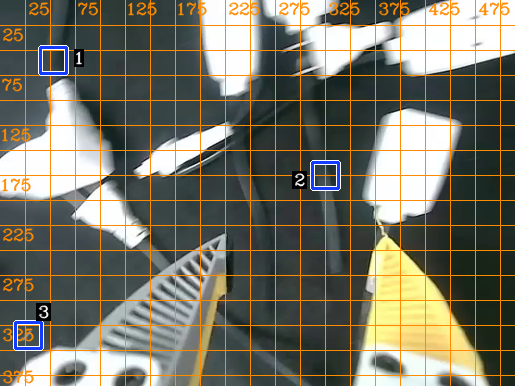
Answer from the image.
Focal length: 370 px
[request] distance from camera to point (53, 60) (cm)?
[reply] roughly 22.0 cm
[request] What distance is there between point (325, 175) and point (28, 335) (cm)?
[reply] roughly 21.6 cm
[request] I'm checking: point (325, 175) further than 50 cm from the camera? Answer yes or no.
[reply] no
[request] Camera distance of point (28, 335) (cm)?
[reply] roughly 23.9 cm
